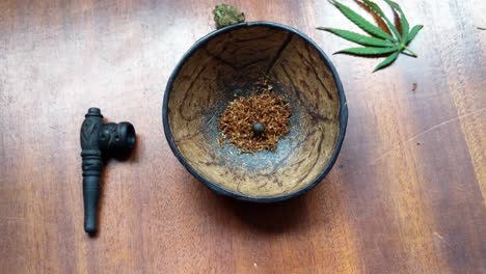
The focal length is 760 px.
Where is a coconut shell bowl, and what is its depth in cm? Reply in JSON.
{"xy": [228, 82], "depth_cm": 55.3}
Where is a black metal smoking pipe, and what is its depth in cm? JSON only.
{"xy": [98, 155], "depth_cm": 52.9}
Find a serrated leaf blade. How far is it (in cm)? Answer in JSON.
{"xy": [358, 37], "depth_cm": 55.3}
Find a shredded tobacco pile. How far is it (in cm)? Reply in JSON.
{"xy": [258, 114], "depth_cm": 54.5}
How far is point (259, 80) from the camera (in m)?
0.56
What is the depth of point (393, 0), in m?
0.56
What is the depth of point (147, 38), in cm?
56.1
